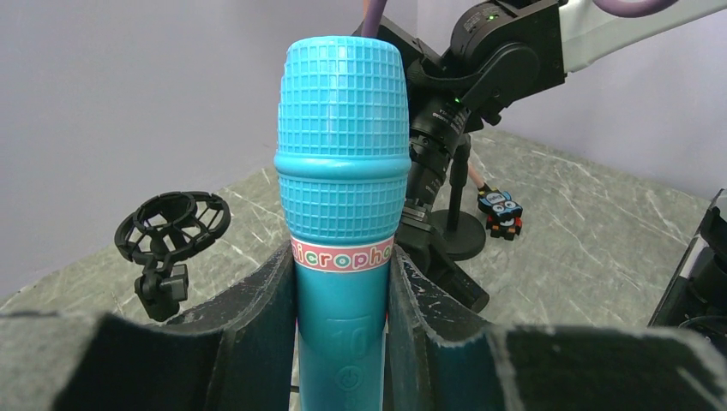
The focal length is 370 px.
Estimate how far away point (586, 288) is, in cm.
51.6
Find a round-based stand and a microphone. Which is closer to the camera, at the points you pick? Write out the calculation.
Round-based stand: at (465, 239), depth ≈ 58.9 cm
Microphone: at (341, 156), depth ≈ 10.4 cm
Compare the depths: 10.4 < 58.9
Closer: microphone
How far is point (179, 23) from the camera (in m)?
0.586
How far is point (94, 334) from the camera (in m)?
0.035
